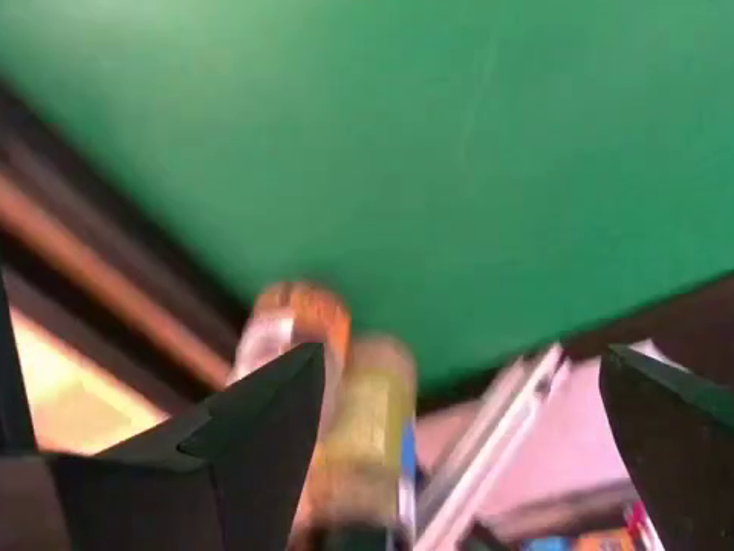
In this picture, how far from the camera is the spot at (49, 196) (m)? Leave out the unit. 0.196
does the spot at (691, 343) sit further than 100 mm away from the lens yes
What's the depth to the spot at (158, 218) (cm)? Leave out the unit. 21.5
